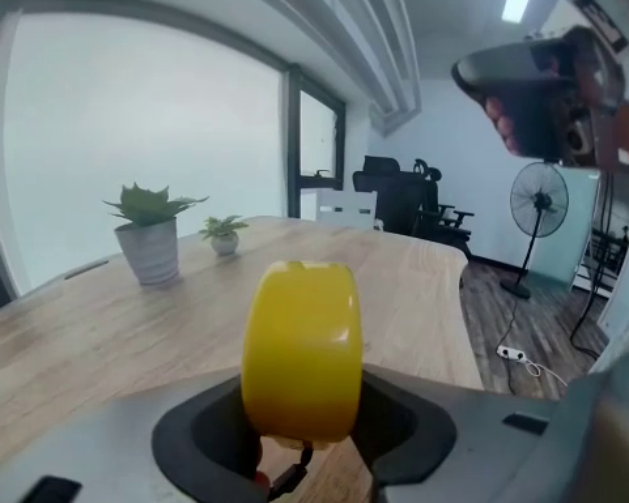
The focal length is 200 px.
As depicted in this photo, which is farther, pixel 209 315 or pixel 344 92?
pixel 344 92

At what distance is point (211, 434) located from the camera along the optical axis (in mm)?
42

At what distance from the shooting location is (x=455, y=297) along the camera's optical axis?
27.3 cm

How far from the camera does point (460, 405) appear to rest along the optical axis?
41 mm

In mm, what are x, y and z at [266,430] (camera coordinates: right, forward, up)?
(-20, 63, -76)

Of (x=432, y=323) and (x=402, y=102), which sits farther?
(x=402, y=102)

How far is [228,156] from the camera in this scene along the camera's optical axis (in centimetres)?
100.7

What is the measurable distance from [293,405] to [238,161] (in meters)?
1.258

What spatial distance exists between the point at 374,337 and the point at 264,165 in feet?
4.321

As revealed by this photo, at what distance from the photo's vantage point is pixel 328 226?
67.4 cm

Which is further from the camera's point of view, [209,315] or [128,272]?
[128,272]

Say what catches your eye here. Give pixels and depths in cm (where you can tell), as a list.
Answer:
- yellow tape measure [302,348]: 6.3 cm
- short black strap [294,470]
- wooden table [75,332]

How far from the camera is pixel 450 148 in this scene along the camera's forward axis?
2187mm

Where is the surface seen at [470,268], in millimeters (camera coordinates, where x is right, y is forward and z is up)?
(2063, 2262, -181)

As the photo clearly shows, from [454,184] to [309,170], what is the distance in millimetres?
1979

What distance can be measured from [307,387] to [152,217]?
307 millimetres

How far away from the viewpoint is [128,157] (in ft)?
1.892

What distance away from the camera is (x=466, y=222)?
7.655 ft
